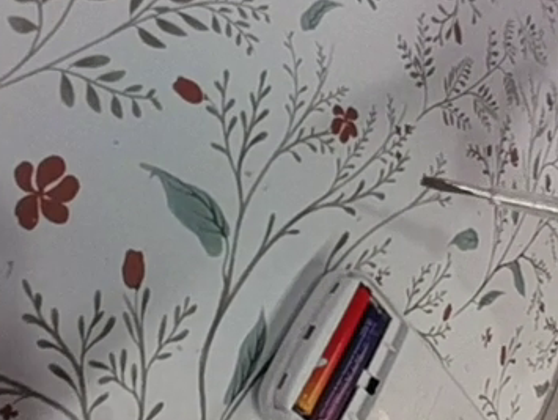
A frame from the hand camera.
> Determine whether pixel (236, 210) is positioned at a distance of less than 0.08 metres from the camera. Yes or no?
No.
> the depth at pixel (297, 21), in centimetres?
I'd estimate 16.8 centimetres.
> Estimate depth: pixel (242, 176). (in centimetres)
Pixel (242, 176) sits about 15.1 centimetres away.
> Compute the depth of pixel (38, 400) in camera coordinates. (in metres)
That's 0.110 metres.
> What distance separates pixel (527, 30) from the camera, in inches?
Pixel (527, 30) sits about 11.9 inches away.
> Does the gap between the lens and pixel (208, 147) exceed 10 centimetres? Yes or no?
Yes.
